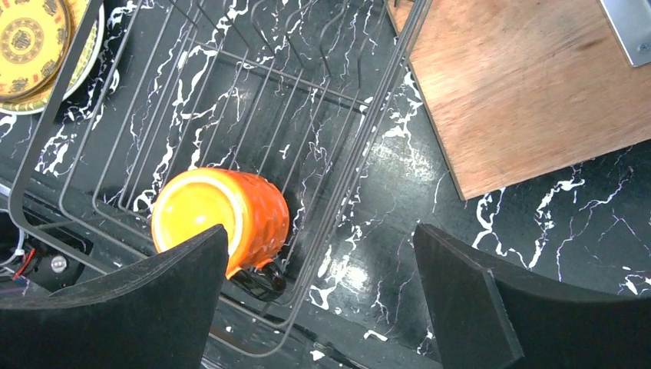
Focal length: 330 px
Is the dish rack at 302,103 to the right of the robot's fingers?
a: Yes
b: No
b
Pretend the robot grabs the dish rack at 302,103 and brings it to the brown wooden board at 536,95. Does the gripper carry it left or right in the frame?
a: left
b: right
b
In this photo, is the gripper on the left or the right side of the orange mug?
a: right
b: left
a
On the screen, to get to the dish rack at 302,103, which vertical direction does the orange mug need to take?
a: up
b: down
a
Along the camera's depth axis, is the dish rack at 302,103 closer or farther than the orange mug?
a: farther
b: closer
a
